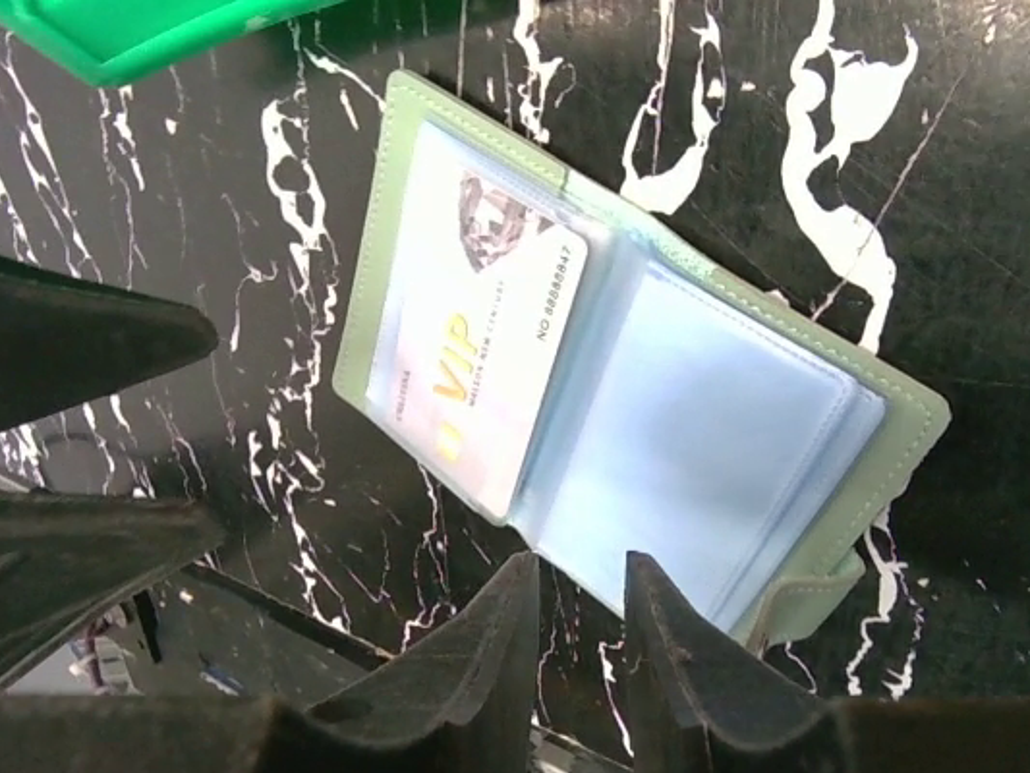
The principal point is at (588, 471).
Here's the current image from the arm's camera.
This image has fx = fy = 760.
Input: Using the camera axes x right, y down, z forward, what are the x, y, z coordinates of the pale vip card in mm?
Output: (-26, -51, 195)
